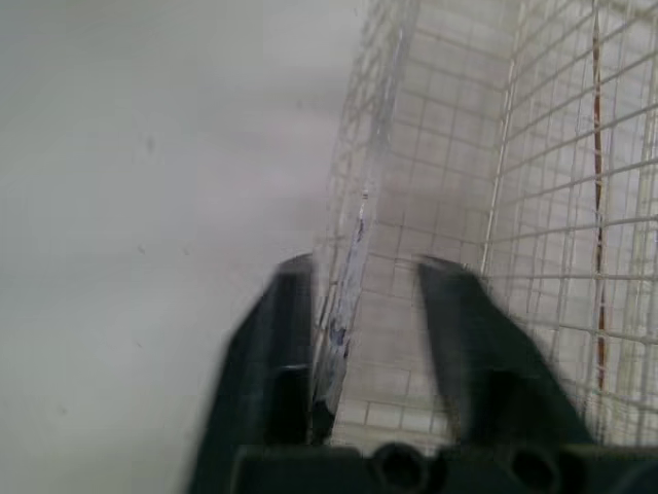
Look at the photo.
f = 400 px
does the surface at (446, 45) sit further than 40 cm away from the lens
nope
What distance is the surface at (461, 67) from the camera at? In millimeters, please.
roughly 177 mm
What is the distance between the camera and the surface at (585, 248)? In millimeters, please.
roughly 178 mm
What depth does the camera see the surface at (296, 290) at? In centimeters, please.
roughly 7.8 cm
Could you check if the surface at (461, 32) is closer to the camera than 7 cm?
nope
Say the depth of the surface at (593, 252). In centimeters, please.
roughly 17.8 cm
